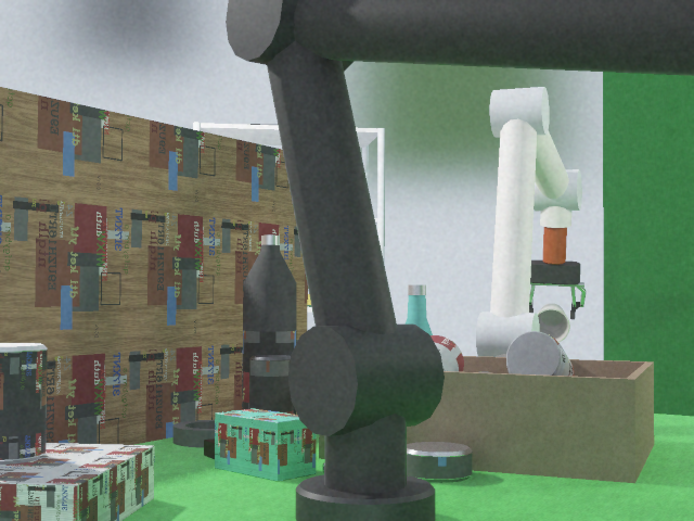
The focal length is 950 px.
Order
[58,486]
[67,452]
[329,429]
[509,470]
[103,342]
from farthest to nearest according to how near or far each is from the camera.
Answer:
[103,342], [509,470], [67,452], [329,429], [58,486]

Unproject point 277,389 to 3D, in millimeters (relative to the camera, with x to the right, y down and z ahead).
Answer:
(-103, 189, 1395)

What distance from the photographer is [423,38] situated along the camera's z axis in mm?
822

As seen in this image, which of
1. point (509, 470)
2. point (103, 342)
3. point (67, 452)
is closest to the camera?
point (67, 452)

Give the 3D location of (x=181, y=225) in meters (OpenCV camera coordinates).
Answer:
(-0.314, -0.067, 1.798)

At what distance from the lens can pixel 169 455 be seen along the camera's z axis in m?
1.266

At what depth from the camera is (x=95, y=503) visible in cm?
83.8

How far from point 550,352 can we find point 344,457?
52.1 cm

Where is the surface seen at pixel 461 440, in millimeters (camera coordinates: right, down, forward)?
(142, 223, 1176)

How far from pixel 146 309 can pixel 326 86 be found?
2.871 ft

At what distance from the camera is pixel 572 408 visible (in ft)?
3.697

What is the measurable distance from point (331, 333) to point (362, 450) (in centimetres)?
11.2

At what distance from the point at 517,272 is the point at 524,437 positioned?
44.1 cm

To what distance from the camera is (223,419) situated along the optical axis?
1.164 metres

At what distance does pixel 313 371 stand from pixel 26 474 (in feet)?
0.889

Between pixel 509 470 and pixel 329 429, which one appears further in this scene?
pixel 509 470

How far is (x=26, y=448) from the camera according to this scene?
89.5 cm

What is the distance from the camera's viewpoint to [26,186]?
4.892 ft

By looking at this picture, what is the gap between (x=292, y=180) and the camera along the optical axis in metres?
0.949

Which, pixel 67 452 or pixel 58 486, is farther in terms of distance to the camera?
pixel 67 452

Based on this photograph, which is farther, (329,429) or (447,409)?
(447,409)

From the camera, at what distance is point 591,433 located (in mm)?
1118

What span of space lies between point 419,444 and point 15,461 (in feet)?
1.567
